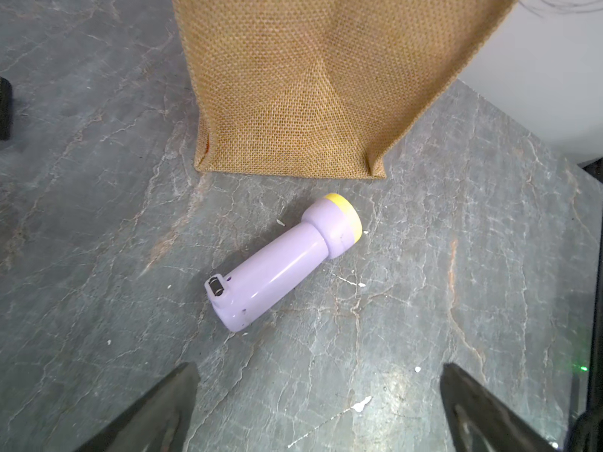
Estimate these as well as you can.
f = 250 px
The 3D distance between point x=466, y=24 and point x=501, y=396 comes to 26.7 cm.
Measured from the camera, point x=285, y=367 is 19.0 cm away.
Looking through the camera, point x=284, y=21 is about 15.2 cm away.
